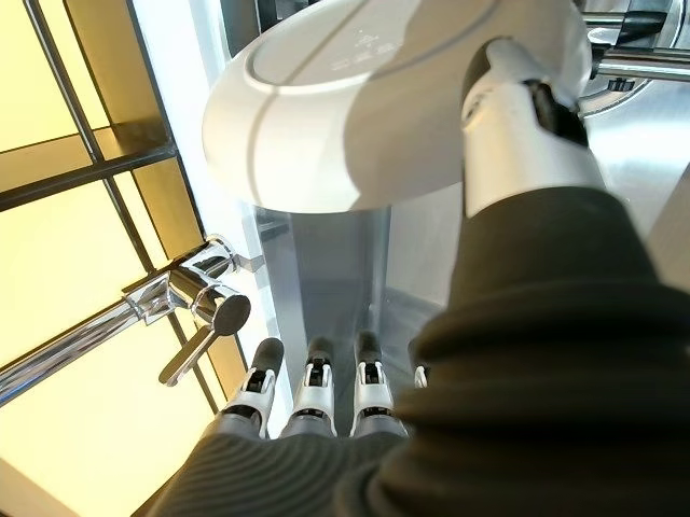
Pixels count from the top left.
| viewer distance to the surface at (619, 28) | 17.1 centimetres |
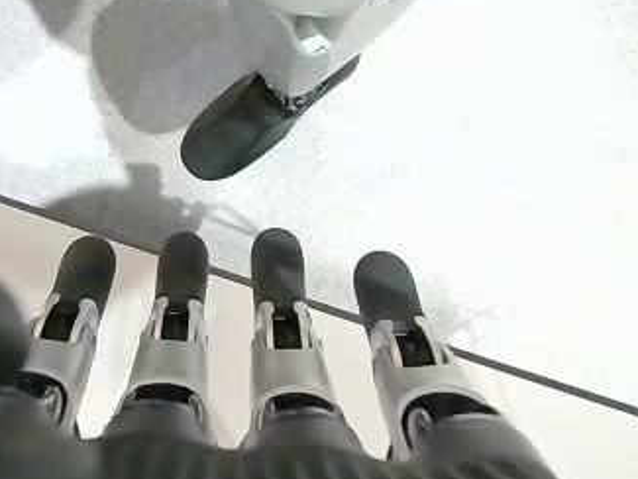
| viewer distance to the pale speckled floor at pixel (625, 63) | 57.7 centimetres |
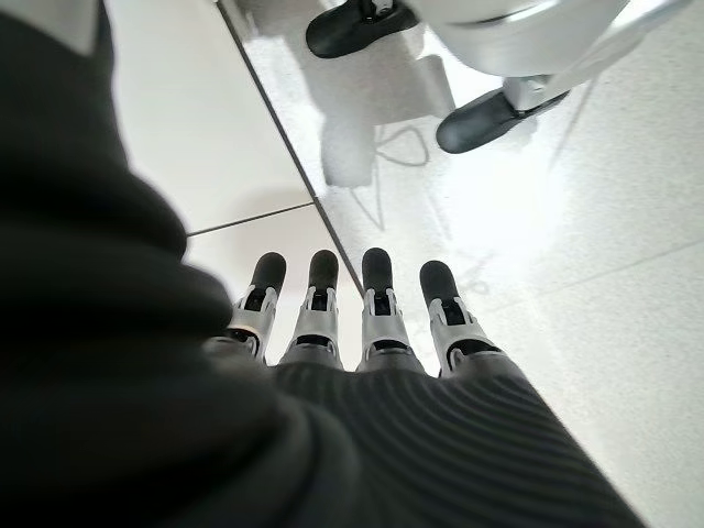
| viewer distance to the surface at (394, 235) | 61.4 centimetres |
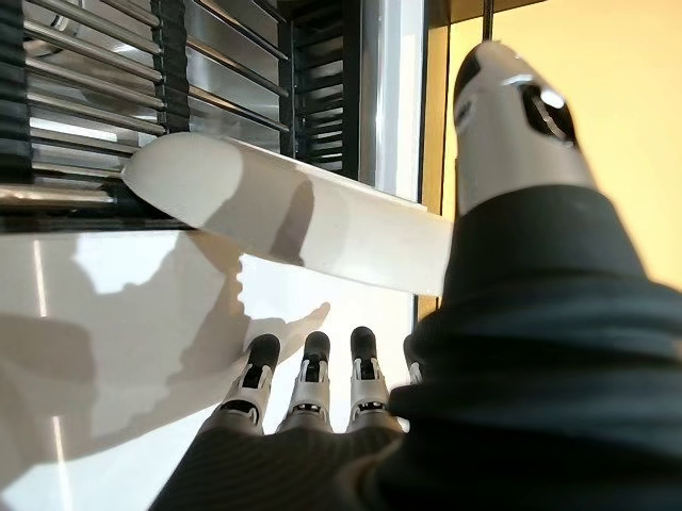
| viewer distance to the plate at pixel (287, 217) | 11.0 centimetres |
